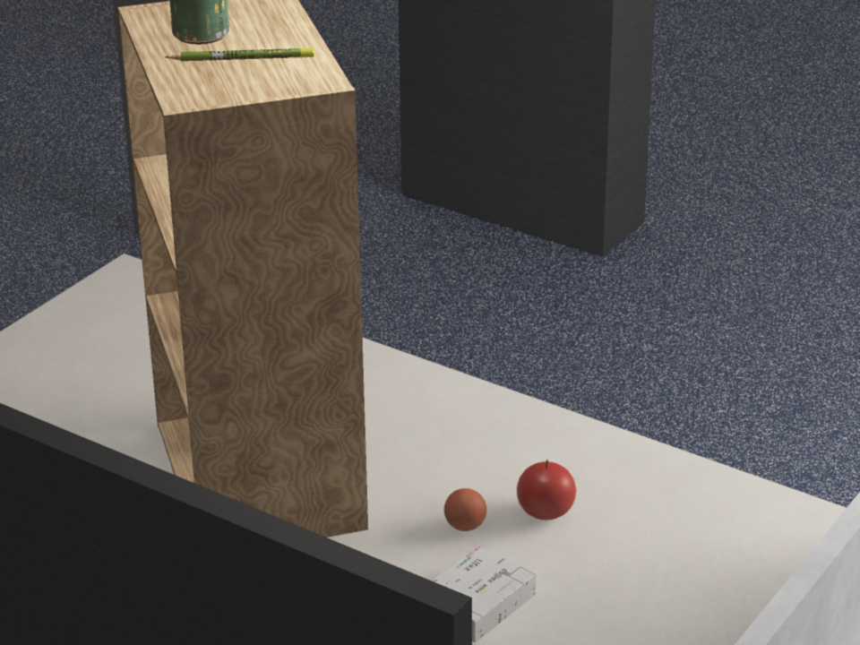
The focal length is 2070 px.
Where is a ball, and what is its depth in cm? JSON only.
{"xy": [465, 509], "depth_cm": 203.8}
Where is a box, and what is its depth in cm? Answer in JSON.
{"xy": [489, 587], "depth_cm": 194.7}
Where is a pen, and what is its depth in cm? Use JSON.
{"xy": [243, 55], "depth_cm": 186.8}
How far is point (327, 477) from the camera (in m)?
2.020
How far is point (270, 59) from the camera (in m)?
1.873
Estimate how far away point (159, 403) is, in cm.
221.0
